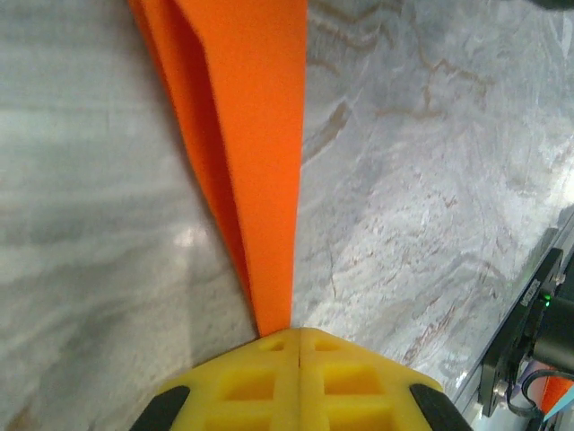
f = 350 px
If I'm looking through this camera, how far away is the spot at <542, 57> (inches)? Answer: 7.8 in from the camera.
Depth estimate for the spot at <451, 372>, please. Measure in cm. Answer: 21.4 cm.
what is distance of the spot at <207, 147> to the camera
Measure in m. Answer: The camera is 0.063 m from the spot at <207, 147>.
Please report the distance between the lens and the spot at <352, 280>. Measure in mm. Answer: Close to 110 mm.
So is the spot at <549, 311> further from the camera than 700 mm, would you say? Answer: no
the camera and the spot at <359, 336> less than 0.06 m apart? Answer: no
